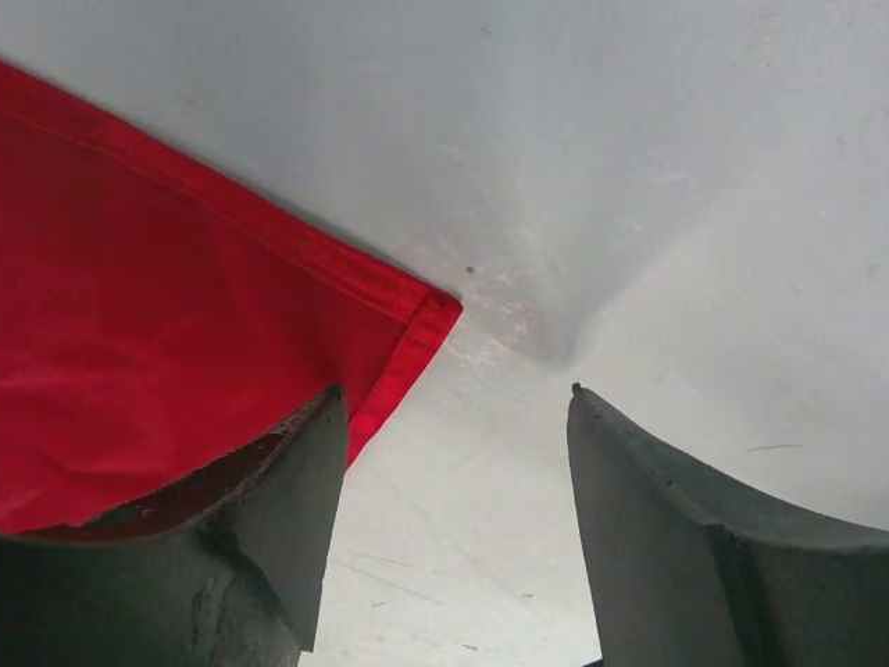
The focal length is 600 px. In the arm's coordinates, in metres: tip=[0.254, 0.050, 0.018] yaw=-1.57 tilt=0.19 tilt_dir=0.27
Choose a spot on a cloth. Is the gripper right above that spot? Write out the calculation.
Cloth: pixel (117, 313)
Spot straight below the gripper: (459, 368)
Offset right in the image ≈ -0.086 m
Offset up in the image ≈ 0.017 m
Image right, in the arm's axes = (cos(yaw), sin(yaw)) = (cos(-1.57), sin(-1.57)) = (0.001, -1.000)
Image up, in the arm's axes = (-sin(yaw), cos(yaw)) = (1.000, 0.001)
Move = offset right × image right + offset up × image up = -0.086 × (0.001, -1.000) + 0.017 × (1.000, 0.001) = (0.017, 0.086) m
New position = tip + move = (0.254, 0.050) + (0.017, 0.086) = (0.271, 0.136) m
Length of the move = √(0.017² + 0.086²) = 0.088 m
Lined up (within 0.02 m)? 0.088 ≥ 0.02, so no
